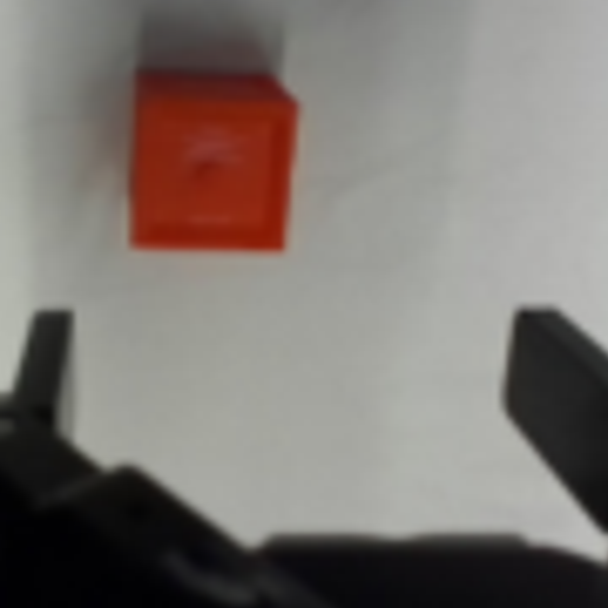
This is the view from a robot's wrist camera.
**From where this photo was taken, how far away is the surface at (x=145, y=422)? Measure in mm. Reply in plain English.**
Relative to the camera, the surface at (x=145, y=422) sits at a depth of 368 mm.

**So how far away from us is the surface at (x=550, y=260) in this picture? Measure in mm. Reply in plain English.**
From the lens, the surface at (x=550, y=260) is about 371 mm away.

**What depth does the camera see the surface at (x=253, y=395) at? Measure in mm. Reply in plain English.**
The surface at (x=253, y=395) lies at roughly 373 mm from the camera.

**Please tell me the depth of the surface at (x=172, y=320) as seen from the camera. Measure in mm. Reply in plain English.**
The surface at (x=172, y=320) is at a depth of 351 mm.

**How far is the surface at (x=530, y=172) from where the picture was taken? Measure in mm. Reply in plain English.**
The surface at (x=530, y=172) sits 353 mm from the camera.

